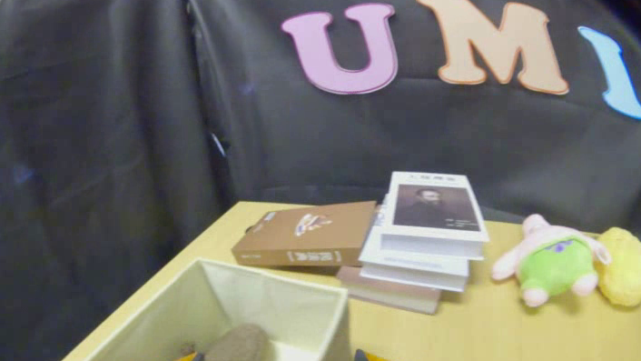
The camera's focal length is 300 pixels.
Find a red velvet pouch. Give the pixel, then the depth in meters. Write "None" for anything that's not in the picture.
None
The surface at (279, 339) or the surface at (118, 354): which one is nearer the camera?
The surface at (118, 354)
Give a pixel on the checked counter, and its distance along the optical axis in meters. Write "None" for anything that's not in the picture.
None
